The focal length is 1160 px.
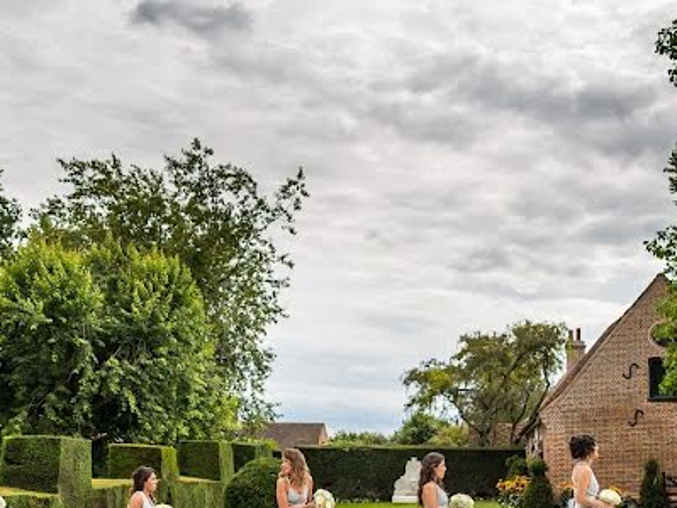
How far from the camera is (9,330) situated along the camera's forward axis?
36.5 metres

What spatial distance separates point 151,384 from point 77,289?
13.6 ft

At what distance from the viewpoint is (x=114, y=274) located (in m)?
40.3

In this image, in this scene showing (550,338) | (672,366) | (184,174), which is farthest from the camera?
(550,338)

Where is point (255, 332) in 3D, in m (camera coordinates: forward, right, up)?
(50.93, -3.63, -3.40)

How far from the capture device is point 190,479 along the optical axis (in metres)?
37.4

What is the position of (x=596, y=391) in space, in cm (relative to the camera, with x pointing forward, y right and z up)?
(4051, 905, -480)

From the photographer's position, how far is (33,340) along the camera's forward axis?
121ft

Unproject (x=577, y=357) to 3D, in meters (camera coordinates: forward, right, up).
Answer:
(49.76, 10.31, -4.44)

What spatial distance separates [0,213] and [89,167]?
8651 millimetres

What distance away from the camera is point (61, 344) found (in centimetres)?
3655

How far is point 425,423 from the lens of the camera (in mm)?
79456

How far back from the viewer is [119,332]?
3825 cm

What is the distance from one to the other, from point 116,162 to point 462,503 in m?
38.7

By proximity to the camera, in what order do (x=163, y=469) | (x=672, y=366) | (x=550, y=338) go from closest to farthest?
(x=672, y=366) < (x=163, y=469) < (x=550, y=338)

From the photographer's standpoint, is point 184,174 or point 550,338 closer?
point 184,174

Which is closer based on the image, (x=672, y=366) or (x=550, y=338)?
(x=672, y=366)

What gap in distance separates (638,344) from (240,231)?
61.3 feet

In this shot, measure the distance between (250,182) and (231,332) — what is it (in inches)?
260

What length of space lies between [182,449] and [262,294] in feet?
32.2

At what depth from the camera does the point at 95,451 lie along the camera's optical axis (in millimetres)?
38868

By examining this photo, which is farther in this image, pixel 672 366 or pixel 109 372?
pixel 109 372

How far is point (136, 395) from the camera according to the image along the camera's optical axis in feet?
124
